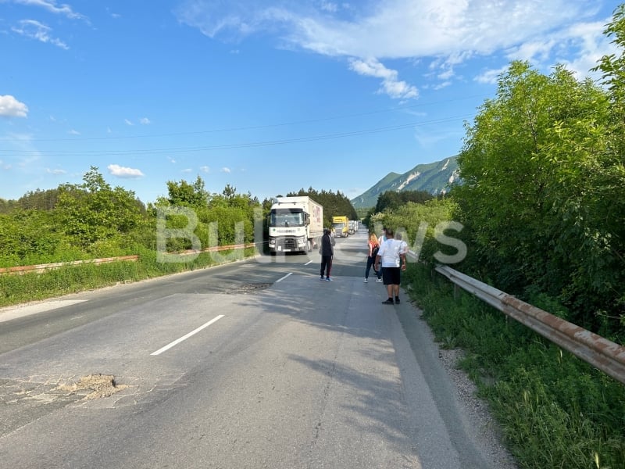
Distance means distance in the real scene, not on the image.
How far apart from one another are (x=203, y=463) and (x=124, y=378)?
2.30 metres

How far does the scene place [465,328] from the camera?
6.07 metres

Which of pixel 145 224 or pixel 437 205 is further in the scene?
pixel 437 205

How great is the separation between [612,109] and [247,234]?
91.2ft

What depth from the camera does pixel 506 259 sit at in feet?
23.5

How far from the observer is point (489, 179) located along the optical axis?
21.1 ft

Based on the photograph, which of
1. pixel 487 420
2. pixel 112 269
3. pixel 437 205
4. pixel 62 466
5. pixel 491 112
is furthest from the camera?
pixel 437 205

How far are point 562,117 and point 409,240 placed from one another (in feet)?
41.1

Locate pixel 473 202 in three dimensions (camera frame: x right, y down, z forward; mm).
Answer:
(3090, -624, 7551)

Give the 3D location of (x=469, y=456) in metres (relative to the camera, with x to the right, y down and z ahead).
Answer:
(1.22, 1.73, 3.05)

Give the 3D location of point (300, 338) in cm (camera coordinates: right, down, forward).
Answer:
(-20, 172, 649)

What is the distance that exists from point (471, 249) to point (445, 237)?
144cm

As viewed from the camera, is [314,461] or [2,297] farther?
[2,297]

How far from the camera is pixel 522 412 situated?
11.1 feet

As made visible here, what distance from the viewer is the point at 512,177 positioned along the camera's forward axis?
5996 mm

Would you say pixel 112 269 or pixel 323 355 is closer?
pixel 323 355

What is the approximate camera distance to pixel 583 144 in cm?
418

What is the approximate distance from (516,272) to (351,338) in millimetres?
2999

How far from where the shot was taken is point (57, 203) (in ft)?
56.0

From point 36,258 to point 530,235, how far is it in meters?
13.5

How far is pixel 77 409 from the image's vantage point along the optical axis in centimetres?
392

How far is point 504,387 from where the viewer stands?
12.6ft

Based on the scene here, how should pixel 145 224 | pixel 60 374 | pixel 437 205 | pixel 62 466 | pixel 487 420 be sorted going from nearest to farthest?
pixel 62 466, pixel 487 420, pixel 60 374, pixel 145 224, pixel 437 205
